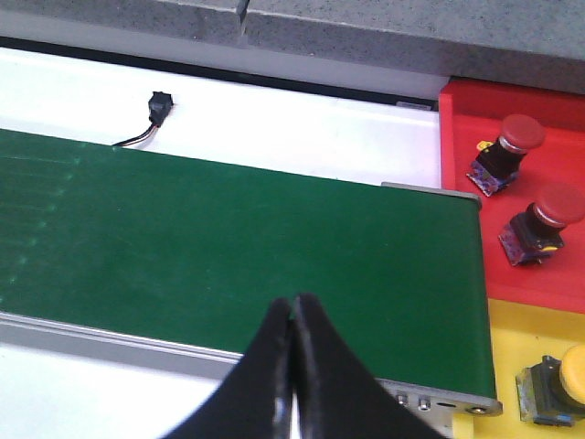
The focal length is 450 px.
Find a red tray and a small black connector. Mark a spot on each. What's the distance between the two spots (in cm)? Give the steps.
Red tray: at (473, 107), depth ≈ 49.0 cm
Small black connector: at (161, 104), depth ≈ 48.1 cm
Offset across the image ≈ 33.6 cm
Depth offset = 49.0 − 48.1 = 0.9 cm
Total distance = √(offset across the image² + depth offset²) = √(33.6² + 0.9²) = 33.6 cm
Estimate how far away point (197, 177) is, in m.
0.353
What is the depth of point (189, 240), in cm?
32.2
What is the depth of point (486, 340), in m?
0.291
